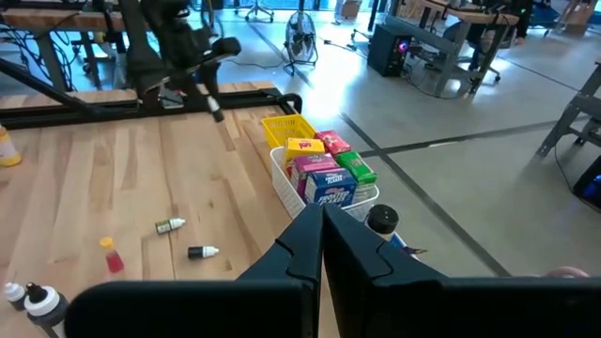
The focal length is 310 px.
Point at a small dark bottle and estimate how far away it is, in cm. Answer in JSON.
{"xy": [382, 217], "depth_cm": 46.1}
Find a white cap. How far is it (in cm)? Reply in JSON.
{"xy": [17, 290], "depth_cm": 39.2}
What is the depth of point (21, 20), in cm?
134.0
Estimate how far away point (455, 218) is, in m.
1.850
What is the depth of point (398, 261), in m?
0.065
